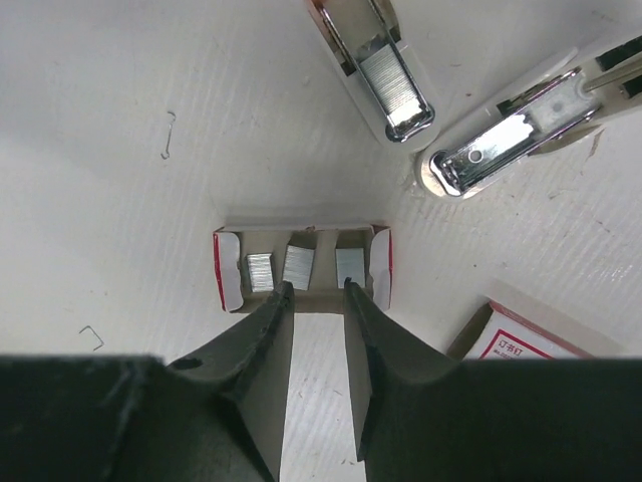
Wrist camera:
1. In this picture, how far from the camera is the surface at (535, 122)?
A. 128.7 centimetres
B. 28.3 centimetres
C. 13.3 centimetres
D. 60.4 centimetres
C
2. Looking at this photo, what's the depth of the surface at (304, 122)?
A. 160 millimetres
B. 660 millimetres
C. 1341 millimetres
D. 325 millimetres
A
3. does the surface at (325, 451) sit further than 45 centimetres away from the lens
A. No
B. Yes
A
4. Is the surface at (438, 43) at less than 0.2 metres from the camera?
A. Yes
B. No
A
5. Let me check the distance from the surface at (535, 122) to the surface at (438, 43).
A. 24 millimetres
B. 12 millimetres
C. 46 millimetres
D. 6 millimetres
C
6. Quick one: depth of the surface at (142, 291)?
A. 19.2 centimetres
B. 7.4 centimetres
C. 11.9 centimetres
A
